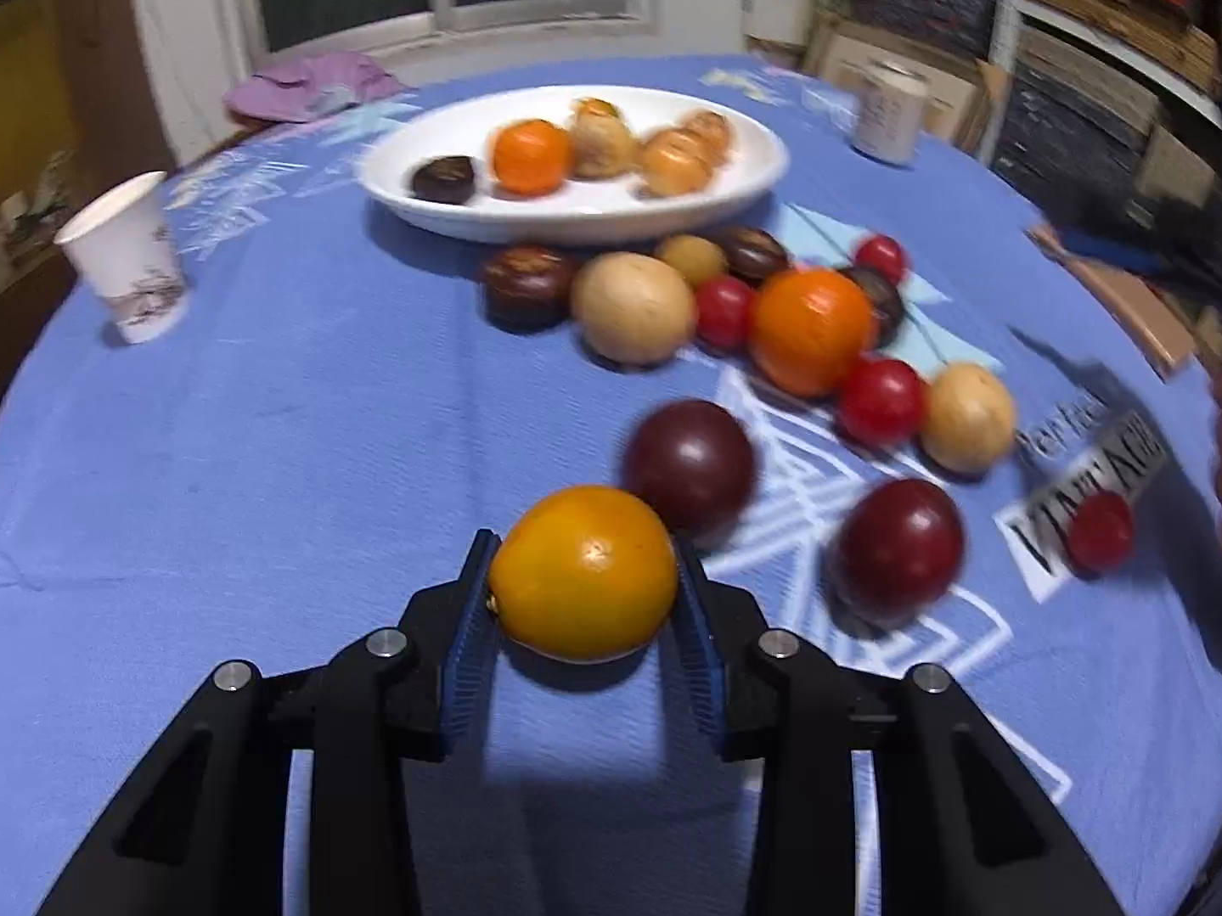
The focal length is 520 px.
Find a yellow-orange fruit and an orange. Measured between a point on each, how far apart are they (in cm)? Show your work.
Yellow-orange fruit: pixel (582, 573), depth ≈ 9.3 cm
Orange: pixel (532, 155), depth ≈ 25.2 cm
Offset across the image ≈ 16.9 cm
Depth offset = 25.2 - 9.3 = 15.9 cm
Straight-line distance = √(offset across the image² + depth offset²) = √(16.9² + 15.9²) = 23.2 cm
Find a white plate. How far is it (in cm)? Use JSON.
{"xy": [572, 164], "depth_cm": 27.9}
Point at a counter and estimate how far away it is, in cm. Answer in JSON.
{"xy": [250, 452], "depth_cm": 16.8}
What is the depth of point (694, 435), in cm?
12.8
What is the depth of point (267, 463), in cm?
16.5
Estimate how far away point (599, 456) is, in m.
0.17
